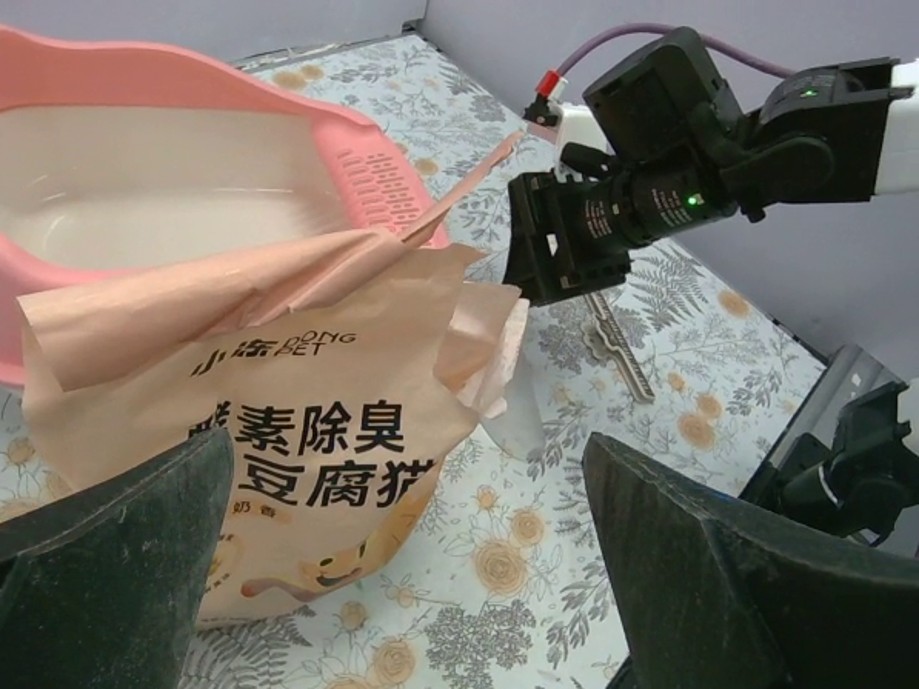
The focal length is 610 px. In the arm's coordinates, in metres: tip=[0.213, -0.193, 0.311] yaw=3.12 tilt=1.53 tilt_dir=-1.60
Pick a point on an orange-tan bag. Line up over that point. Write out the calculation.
Orange-tan bag: at (290, 446)
Going straight down, the gripper lands at: (285, 677)
Offset right in the image ≈ -0.025 m
Offset up in the image ≈ 0.049 m
Image right, in the arm's axes = (cos(yaw), sin(yaw)) = (cos(3.12), sin(3.12)) = (-1.000, 0.022)
Image up, in the arm's axes = (-sin(yaw), cos(yaw)) = (-0.022, -1.000)
Move = offset right × image right + offset up × image up = -0.025 × (-1.000, 0.022) + 0.049 × (-0.022, -1.000) = (0.024, -0.050) m
Goal = tip + move = (0.213, -0.193) + (0.024, -0.050) = (0.237, -0.243) m
Distance to move = √(0.024² + (-0.050)²) = 0.055 m
Lined up before the move (within 0.02 m)? 0.055 ≥ 0.02, so no
